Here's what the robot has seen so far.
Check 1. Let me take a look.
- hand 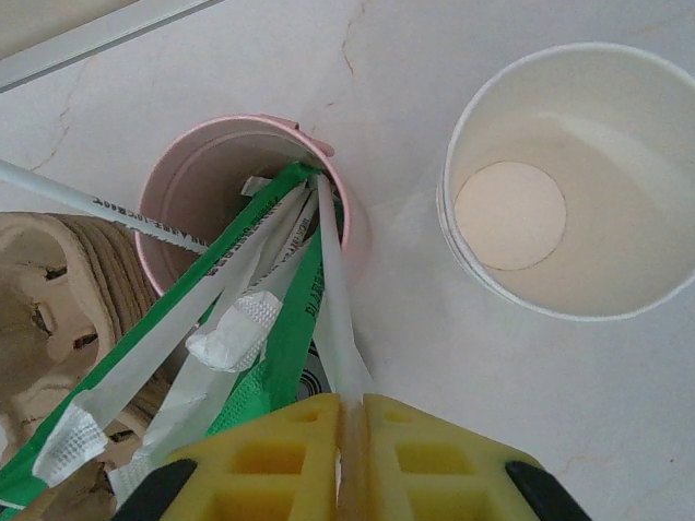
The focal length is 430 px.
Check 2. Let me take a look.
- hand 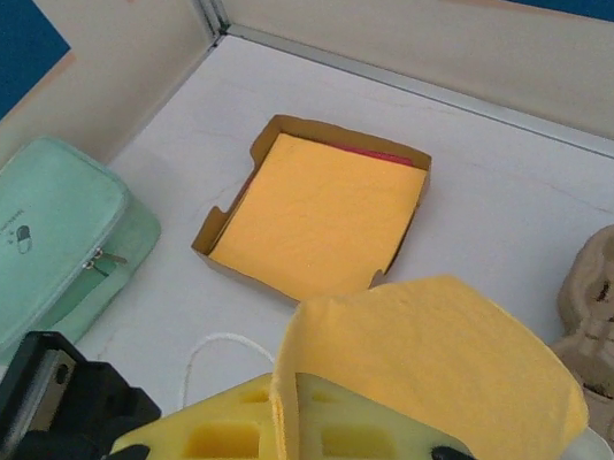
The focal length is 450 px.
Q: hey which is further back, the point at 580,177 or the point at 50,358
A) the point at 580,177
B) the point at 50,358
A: A) the point at 580,177
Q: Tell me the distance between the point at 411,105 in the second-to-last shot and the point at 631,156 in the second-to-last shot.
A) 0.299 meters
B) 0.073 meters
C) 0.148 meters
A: C) 0.148 meters
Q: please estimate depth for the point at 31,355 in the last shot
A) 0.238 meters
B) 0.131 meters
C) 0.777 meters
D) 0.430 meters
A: B) 0.131 meters
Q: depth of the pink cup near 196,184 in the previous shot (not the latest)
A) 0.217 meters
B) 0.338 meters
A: A) 0.217 meters
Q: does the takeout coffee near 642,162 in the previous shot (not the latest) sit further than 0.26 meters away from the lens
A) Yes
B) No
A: B) No
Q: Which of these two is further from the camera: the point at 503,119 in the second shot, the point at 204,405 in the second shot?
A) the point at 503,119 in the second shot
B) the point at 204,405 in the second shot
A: A) the point at 503,119 in the second shot
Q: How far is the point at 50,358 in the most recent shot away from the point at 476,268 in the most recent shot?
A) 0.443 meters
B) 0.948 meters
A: A) 0.443 meters
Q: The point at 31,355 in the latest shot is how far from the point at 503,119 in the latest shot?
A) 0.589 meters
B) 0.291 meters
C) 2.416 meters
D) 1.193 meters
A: A) 0.589 meters
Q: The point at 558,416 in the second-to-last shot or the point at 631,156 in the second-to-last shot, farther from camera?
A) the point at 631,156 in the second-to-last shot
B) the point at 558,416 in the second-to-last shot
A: B) the point at 558,416 in the second-to-last shot
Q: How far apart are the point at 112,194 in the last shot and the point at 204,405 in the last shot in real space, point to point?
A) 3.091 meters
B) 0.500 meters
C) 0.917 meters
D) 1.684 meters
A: B) 0.500 meters
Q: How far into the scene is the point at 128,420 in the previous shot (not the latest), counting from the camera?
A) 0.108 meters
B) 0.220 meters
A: B) 0.220 meters
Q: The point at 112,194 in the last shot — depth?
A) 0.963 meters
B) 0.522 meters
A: B) 0.522 meters
